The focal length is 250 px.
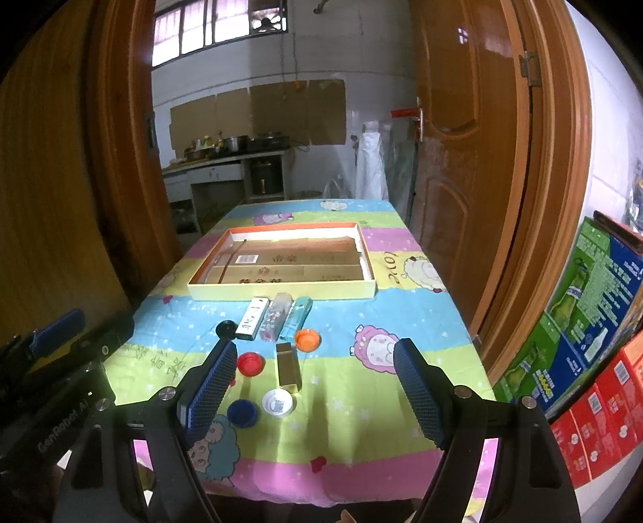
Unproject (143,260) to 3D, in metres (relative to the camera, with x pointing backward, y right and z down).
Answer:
(-0.404, -0.343, -0.029)

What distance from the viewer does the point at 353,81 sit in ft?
5.709

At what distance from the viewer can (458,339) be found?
0.944ft

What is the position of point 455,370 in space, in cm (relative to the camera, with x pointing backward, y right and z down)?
(-24.8, 16.5, 11.4)

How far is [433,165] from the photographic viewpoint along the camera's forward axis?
954 millimetres

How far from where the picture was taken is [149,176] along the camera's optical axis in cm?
38.7

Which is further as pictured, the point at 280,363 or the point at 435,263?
the point at 435,263

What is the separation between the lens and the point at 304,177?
2.249m

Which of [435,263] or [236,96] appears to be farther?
[236,96]

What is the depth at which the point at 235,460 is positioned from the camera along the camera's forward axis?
0.577 ft

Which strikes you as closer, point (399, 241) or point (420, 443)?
point (420, 443)

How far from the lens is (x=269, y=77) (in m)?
1.724

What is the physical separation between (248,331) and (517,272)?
63.2 centimetres

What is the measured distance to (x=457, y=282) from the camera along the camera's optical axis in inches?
31.42

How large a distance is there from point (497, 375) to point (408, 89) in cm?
238.4

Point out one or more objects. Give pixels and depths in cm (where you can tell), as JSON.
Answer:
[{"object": "shallow cardboard tray", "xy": [281, 286], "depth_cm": 35.9}, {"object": "gold lighter", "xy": [288, 366], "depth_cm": 25.5}, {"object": "colourful cartoon cloth", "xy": [382, 306], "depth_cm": 35.5}, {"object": "kitchen counter", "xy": [231, 159], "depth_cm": 169.1}, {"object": "white lighter", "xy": [252, 313], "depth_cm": 34.1}, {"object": "clear lighter", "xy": [276, 316]}]

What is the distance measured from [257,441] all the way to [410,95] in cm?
260.7

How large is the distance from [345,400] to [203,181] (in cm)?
204.6
